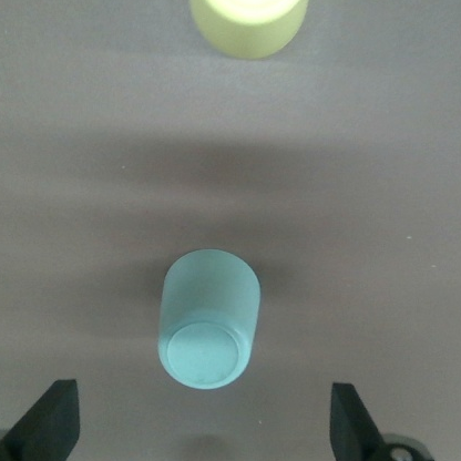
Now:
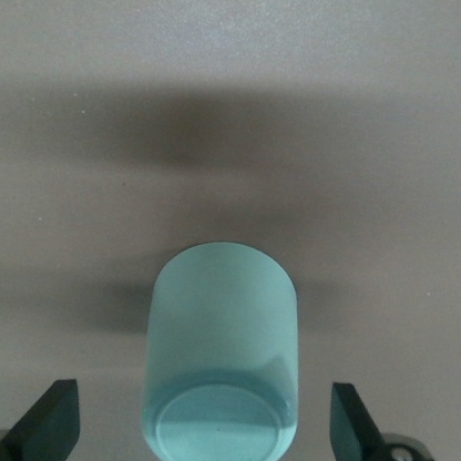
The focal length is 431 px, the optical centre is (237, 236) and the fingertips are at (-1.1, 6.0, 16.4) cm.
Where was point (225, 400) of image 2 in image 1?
[207, 333]
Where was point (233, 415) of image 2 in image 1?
[212, 342]
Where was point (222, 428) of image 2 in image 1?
[205, 352]
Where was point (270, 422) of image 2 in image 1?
[234, 347]
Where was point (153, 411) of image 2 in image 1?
[166, 340]
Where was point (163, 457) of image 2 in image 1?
[170, 370]
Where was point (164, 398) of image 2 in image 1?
[173, 331]
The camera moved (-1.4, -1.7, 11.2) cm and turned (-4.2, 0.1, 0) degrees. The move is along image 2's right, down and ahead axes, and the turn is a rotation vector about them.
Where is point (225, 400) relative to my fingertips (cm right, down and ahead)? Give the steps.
Match in image 1: (207, 333)
Lens distortion: small
Without the rotation = (207, 333) rotated by (4.2, -0.1, 0) degrees = (207, 300)
Disparity in y = 300 - 400 = -100 px
Pixels from centre = 300 - 236 = 64 px
Depth = (focal length × move down - pixels from centre × move ahead) / disparity = (431 × (-1.7) - 64 × 11.2) / (-100) = (-732.7 - 716.8) / (-100) = -1449.5 / (-100) = 14.5 cm
Right of the camera = (x - centre x) × depth / focal length = (225 - 237) × 14.5 / 431 = -0.4 cm
Down from the camera = (y - centre y) × depth / focal length = (400 - 236) × 14.5 / 431 = 5.5 cm
From the fingertips = (right, down, depth) - fingertips = (-0.4, 5.5, 14.5) - (-1.1, 6.0, 16.4) = (0.7, -0.5, -1.9) cm
Would closing now pinch that exact spot? yes
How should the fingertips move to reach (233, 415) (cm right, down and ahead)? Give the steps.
Match in image 1: (212, 342)
Lens distortion: small
Without the rotation = (212, 342) rotated by (4.2, -0.1, 0) degrees = (212, 309)
Disparity in y = 309 - 415 = -106 px
Pixels from centre = 309 - 236 = 73 px
Depth = (focal length × move down - pixels from centre × move ahead) / disparity = (431 × (-1.7) - 73 × 11.2) / (-106) = (-732.7 - 817.6) / (-106) = -1550.3 / (-106) = 14.6 cm
Right of the camera = (x - centre x) × depth / focal length = (233 - 237) × 14.6 / 431 = -0.1 cm
Down from the camera = (y - centre y) × depth / focal length = (415 - 236) × 14.6 / 431 = 6.1 cm
From the fingertips = (right, down, depth) - fingertips = (-0.1, 6.1, 14.6) - (-1.1, 6.0, 16.4) = (1.0, 0.1, -1.8) cm
Would closing now pinch that exact spot? yes
